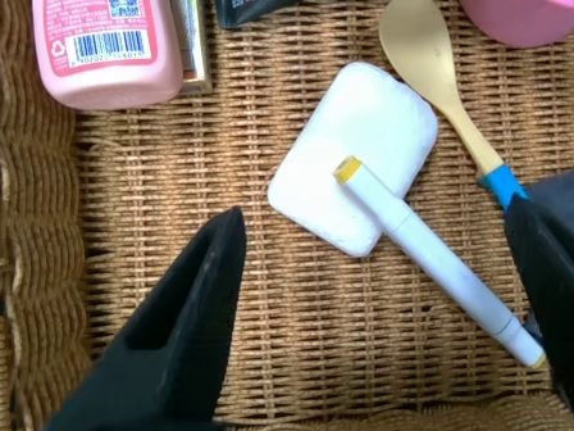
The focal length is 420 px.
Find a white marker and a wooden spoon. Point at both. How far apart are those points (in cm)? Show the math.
White marker: at (438, 262), depth ~ 20.0 cm
Wooden spoon: at (433, 64), depth ~ 22.1 cm
Offset across the image ~ 10.4 cm
Depth offset = 22.1 - 20.0 = 2.1 cm
Straight-line distance = sqrt(offset across the image**2 + depth offset**2) = sqrt(10.4**2 + 2.1**2) = 10.6 cm
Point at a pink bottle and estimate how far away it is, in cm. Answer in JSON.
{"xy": [106, 51], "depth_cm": 16.0}
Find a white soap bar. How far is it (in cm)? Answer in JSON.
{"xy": [376, 121], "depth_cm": 19.5}
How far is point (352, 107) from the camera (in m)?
0.194
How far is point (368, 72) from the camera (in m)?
0.197
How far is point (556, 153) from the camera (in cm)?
23.7
